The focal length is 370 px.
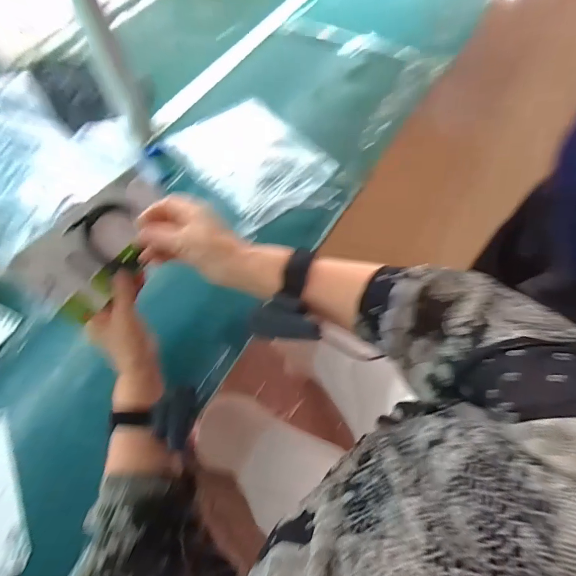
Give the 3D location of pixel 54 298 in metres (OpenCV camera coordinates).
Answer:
(-0.305, 0.013, 0.469)

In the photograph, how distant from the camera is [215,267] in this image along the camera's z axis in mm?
377

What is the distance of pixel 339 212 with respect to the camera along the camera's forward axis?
2.042 ft

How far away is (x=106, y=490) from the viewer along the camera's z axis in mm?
369

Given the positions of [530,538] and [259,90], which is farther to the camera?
[259,90]

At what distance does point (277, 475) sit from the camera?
0.639 m

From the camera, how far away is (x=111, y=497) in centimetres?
36.2

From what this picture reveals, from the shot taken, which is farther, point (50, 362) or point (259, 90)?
point (259, 90)

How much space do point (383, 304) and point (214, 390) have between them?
0.264m

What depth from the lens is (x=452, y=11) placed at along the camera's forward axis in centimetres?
111.4

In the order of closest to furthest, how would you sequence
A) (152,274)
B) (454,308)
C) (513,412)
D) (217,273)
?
(513,412)
(454,308)
(217,273)
(152,274)

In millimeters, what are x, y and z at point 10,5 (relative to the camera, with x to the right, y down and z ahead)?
(-752, -766, 969)

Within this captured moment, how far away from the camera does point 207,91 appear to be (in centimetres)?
81.4

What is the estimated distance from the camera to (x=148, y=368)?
0.425m

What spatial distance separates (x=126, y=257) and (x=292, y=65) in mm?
659

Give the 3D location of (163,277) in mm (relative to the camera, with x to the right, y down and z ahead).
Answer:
(-164, -14, 482)

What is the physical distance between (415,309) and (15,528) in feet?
1.592

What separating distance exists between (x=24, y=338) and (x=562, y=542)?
61.2 cm

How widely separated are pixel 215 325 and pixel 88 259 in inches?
7.30

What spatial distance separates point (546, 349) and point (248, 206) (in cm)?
46.5

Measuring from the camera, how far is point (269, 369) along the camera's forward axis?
3.993 feet

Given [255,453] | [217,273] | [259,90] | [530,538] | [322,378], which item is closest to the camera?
[530,538]

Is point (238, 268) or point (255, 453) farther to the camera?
point (255, 453)
